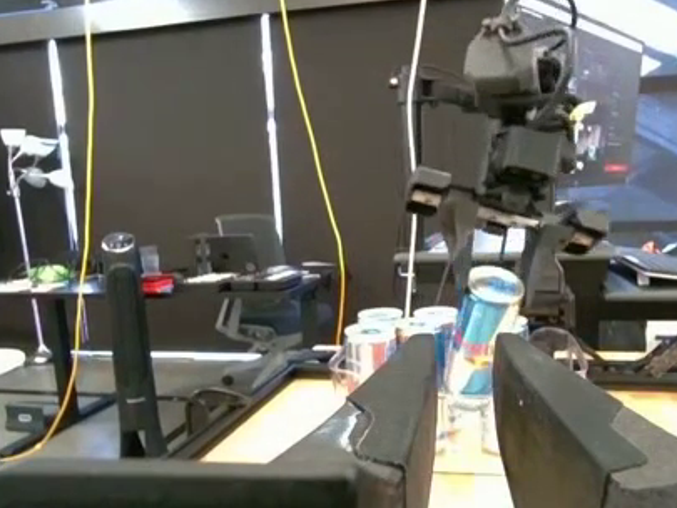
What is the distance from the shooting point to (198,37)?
129.18 inches

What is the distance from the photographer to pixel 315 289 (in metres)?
2.615

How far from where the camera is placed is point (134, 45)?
3398 millimetres

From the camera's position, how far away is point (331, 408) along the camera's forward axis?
68.6cm

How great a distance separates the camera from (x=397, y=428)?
0.065m

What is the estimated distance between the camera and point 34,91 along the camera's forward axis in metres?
3.610

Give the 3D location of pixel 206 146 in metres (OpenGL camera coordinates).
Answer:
(-0.773, 0.639, -3.340)

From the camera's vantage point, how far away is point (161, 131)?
3.405 metres

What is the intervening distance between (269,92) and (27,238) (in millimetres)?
1890

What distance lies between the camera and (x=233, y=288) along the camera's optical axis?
6.857 ft

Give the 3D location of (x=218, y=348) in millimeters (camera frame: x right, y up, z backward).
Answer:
(-750, -600, -3520)

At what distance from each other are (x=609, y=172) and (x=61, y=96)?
335.5 centimetres

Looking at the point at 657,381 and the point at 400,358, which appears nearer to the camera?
the point at 400,358

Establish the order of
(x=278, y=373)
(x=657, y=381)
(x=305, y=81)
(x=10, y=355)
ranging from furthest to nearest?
(x=305, y=81)
(x=10, y=355)
(x=278, y=373)
(x=657, y=381)

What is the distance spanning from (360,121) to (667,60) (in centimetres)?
171.8

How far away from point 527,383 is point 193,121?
3474 millimetres

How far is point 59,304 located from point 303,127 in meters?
1.536

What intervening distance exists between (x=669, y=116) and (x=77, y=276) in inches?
121.41

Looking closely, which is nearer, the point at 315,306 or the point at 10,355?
the point at 10,355

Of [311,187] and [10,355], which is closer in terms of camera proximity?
[10,355]

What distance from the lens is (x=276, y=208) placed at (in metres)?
3.263

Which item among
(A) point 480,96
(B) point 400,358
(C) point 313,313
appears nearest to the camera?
(B) point 400,358

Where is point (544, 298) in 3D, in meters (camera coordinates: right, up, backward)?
(0.267, -0.057, -0.677)
